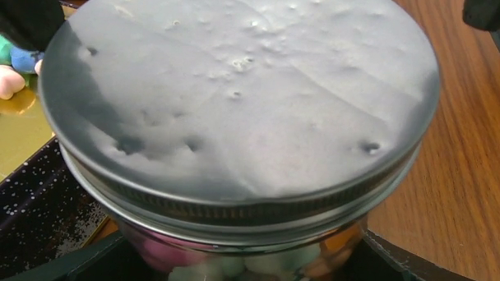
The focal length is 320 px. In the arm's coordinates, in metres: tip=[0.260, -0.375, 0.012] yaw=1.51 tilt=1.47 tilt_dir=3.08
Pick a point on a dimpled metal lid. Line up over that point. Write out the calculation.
Dimpled metal lid: pixel (222, 90)
Where the gripper would land: (249, 226)
Error right in the picture ≈ 0.001 m
Error up in the picture ≈ -0.018 m (measured in the arm's xy plane; from this camera angle, the point appears above the landing spot)
Picture right, in the arm's axes = (cos(yaw), sin(yaw)) = (cos(1.51), sin(1.51)) = (0.061, 0.998)
Picture up, in the arm's axes = (-sin(yaw), cos(yaw)) = (-0.998, 0.061)
Move = error right × picture right + error up × picture up = 0.001 × (0.061, 0.998) + (-0.018) × (-0.998, 0.061) = (0.018, 0.000) m
New position = tip + move = (0.260, -0.375) + (0.018, 0.000) = (0.278, -0.375) m
Length of the move = √(0.018² + 0.000²) = 0.018 m
Already lined up (within 0.02 m)? 0.018 < 0.02, so yes
